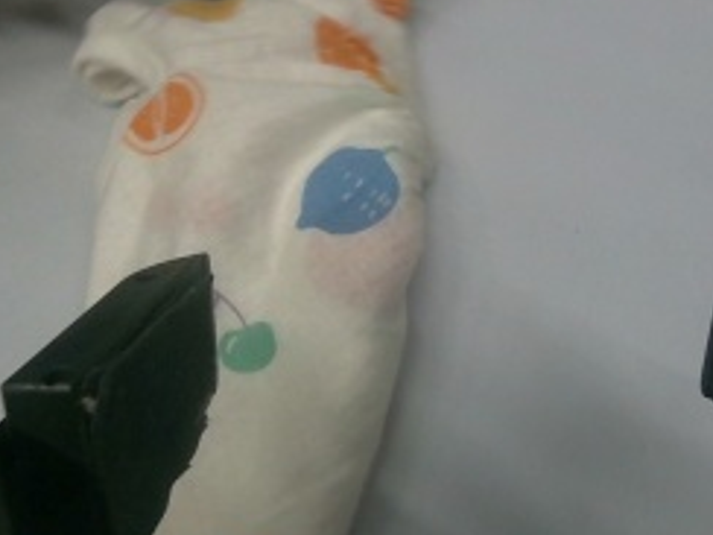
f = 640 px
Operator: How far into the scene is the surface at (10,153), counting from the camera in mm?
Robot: about 235 millimetres
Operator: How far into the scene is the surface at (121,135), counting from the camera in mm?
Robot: about 205 millimetres
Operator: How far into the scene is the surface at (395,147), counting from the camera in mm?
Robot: about 178 millimetres
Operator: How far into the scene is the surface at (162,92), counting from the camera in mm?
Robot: about 202 millimetres
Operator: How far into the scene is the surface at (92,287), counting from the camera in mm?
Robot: about 191 millimetres
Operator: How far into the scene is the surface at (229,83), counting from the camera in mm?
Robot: about 200 millimetres
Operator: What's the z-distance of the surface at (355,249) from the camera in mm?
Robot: about 164 millimetres
